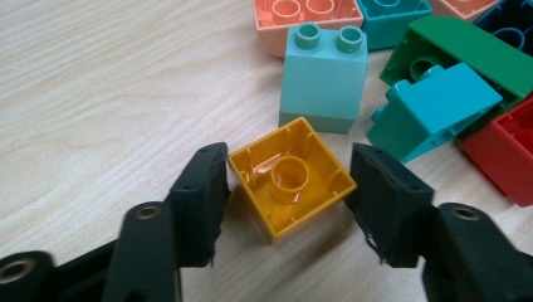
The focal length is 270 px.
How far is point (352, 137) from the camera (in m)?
0.122
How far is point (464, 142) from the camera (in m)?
0.112
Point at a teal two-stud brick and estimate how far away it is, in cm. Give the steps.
Location: (326, 53)
Opposite edges: (319, 130), (329, 31)
Span in pixels = sqrt((329 - 319)**2 + (130 - 31)**2) = 100 px
Physical span ~ 4.0 cm
Distance = focal length * physical span / span in pixels = 270 * 4.0 / 100 = 10.8 cm
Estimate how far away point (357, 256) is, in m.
0.101
